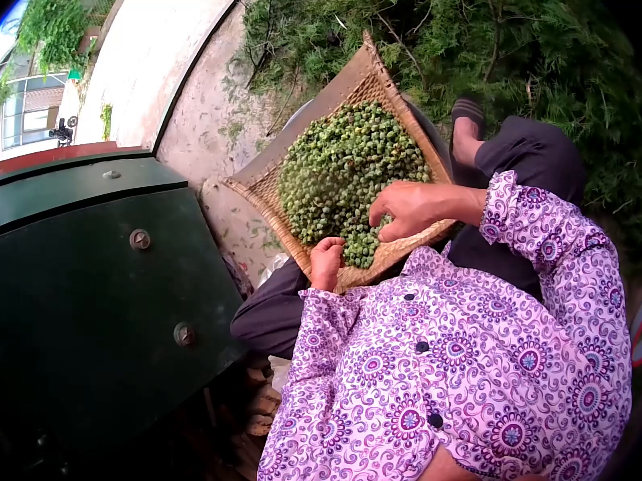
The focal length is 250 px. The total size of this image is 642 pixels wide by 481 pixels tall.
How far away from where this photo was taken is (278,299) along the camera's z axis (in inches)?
21.96

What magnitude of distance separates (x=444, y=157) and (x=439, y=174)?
0.08m

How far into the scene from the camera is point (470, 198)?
229 mm

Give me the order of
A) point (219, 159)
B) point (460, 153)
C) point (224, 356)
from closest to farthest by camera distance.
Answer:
point (460, 153), point (224, 356), point (219, 159)

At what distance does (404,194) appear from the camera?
280 mm

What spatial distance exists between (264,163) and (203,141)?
20.67 inches

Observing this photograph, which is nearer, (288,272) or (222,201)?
(288,272)

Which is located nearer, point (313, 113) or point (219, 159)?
point (313, 113)

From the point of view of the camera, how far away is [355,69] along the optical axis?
1.496 ft

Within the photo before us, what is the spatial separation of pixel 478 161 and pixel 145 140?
5.246ft

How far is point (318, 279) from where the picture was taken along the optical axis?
18.37 inches

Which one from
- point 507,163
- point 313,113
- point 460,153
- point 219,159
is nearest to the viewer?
point 507,163

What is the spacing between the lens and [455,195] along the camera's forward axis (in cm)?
23.7

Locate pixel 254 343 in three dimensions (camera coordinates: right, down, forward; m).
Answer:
(-0.146, 0.229, 0.499)

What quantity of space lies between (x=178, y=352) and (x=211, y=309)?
8.91 inches

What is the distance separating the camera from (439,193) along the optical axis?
0.25 meters

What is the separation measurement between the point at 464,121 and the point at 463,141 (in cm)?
6.9

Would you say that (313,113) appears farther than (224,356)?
No

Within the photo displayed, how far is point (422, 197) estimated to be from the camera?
26.0 cm

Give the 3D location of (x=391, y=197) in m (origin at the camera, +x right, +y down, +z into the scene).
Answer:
(0.088, -0.053, 0.296)

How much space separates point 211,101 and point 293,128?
546mm

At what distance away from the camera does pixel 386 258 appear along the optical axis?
52.3 cm

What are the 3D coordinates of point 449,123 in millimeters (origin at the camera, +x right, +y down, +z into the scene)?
(352, -315, 551)
